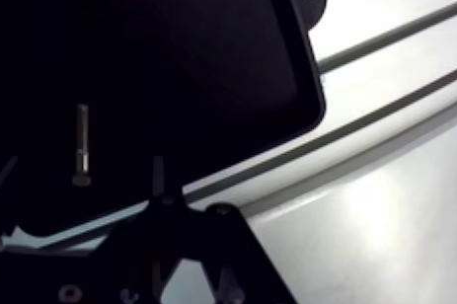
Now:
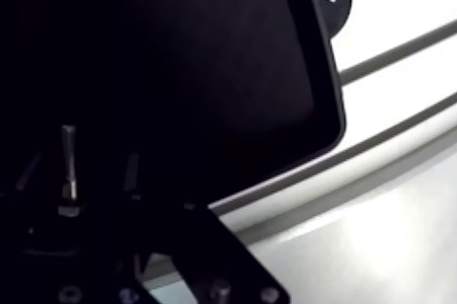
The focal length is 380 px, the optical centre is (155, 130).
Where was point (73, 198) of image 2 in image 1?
[85, 171]
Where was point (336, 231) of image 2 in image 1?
[323, 209]
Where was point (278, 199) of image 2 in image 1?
[268, 179]
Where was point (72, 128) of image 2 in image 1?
[86, 106]
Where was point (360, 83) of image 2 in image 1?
[339, 71]
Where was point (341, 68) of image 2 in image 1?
[319, 57]
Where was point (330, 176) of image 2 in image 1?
[316, 156]
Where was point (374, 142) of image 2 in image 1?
[356, 126]
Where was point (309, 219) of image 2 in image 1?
[298, 196]
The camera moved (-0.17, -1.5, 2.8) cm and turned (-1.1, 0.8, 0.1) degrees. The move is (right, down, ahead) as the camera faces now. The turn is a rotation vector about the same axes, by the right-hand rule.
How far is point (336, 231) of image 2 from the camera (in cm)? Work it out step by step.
Match in image 1: (323, 209)
Lens distortion: too large to triangulate
Depth ~ 22.1 cm
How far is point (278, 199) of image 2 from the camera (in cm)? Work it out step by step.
Match in image 1: (268, 179)
Lens distortion: too large to triangulate
Depth ~ 21.6 cm
